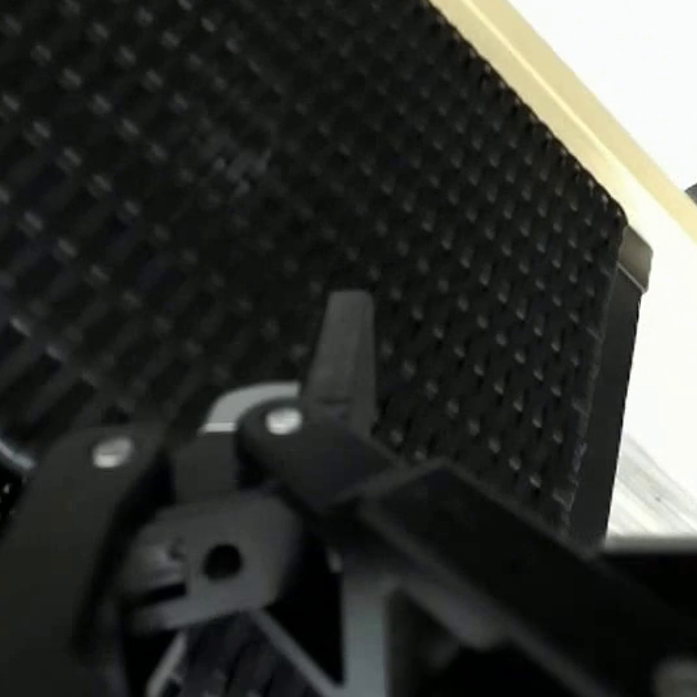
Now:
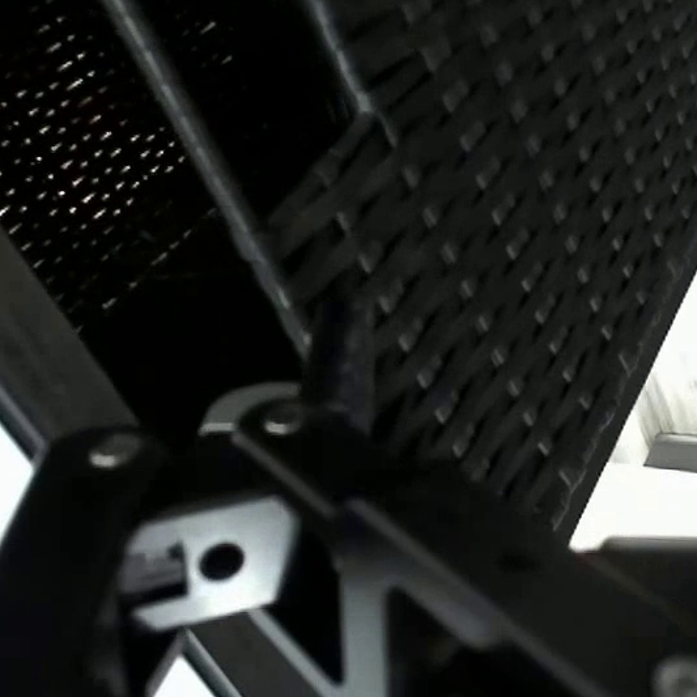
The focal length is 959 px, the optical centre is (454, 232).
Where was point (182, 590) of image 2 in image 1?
on the gripper
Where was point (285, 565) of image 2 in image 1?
on the gripper
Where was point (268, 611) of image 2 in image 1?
on the gripper
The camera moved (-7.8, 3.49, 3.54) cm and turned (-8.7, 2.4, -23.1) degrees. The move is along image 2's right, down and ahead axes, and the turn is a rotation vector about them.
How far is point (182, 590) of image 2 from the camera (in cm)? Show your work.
Match in image 1: it moves with the camera, so can't triangulate
Depth ≈ 11.2 cm
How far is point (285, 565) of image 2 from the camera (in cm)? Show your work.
Match in image 1: it moves with the camera, so can't triangulate
Depth ≈ 11.7 cm
